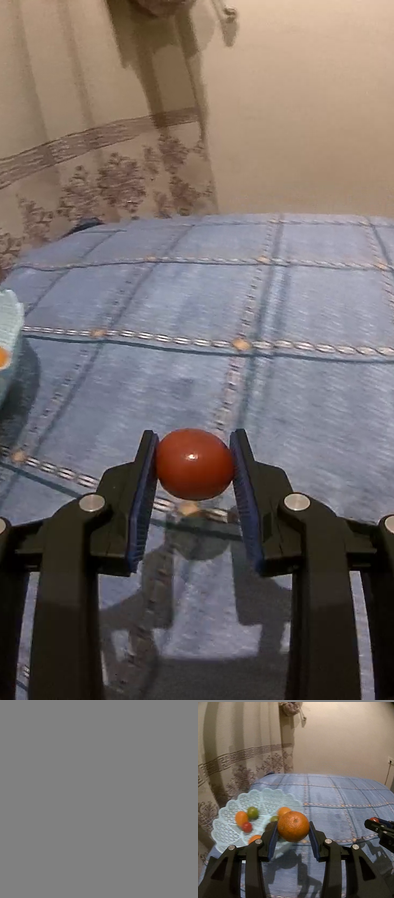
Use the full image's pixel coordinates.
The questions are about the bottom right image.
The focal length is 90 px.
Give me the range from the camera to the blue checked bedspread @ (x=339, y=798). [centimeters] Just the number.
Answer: 31.8
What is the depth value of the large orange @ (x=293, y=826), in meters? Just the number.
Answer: 0.097
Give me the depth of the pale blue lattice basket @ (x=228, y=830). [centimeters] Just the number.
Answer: 17.9
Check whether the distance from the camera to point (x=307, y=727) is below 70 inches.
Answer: yes
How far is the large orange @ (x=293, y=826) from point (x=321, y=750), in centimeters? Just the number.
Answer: 111.4
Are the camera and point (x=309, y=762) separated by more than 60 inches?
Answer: no
